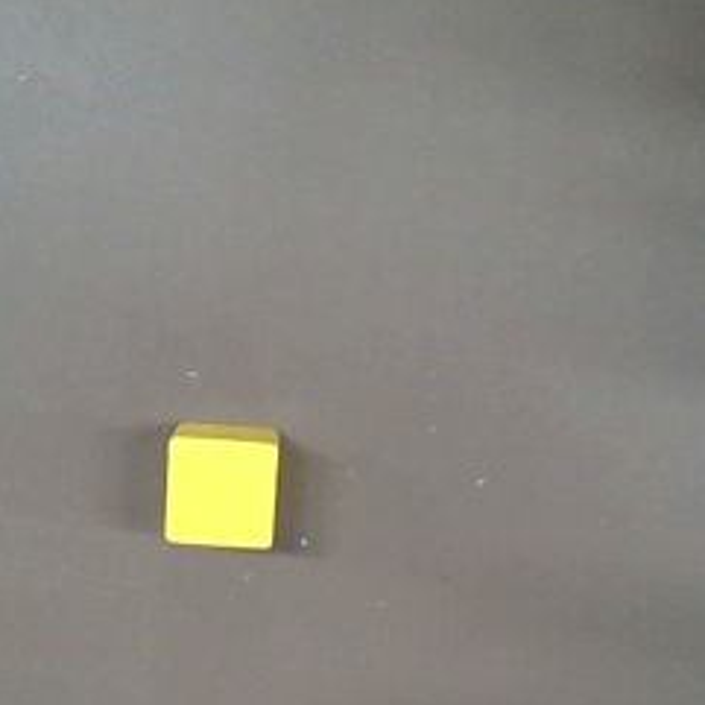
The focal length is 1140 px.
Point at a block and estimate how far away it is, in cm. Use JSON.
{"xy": [217, 489], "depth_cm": 51.8}
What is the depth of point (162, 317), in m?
0.552
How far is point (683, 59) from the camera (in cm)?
51.9
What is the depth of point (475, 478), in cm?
56.2
